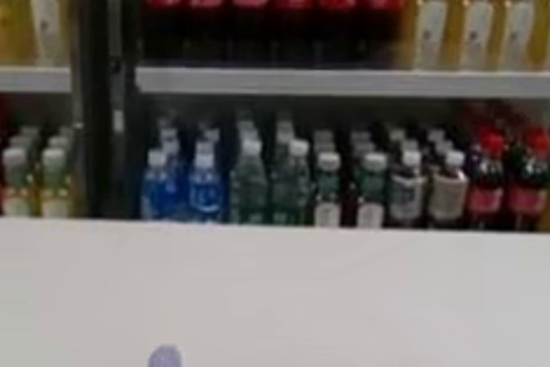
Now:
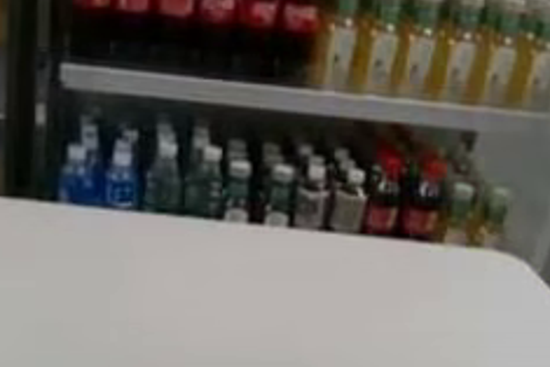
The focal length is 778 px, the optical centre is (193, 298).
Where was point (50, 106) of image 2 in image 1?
[127, 112]
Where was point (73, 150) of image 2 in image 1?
[153, 156]
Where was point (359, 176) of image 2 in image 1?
[458, 158]
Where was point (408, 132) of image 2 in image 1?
[508, 106]
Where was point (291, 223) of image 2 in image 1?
[386, 215]
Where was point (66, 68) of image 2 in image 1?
[141, 72]
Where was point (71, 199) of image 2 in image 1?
[152, 207]
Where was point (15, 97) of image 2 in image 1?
[91, 106]
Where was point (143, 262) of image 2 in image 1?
[240, 282]
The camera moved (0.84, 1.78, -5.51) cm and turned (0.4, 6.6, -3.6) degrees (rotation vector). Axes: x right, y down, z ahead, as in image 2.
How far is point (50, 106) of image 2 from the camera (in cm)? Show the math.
Same point in image 1: (127, 112)
Lens distortion: small
With the camera's turn undone = (127, 112) rotated by (-0.4, -6.6, 3.6) degrees = (48, 108)
Parallax in x = 48 - 50 = -2 px, too small to triangulate
Depth by eye ≈ 129.1 cm
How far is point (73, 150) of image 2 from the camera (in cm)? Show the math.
Same point in image 1: (153, 156)
Lens distortion: small
With the camera's turn undone = (153, 156) rotated by (-0.4, -6.6, 3.6) degrees = (71, 155)
Parallax in y = 155 - 150 = 5 px, too small to triangulate
Depth by eye ≈ 139.9 cm
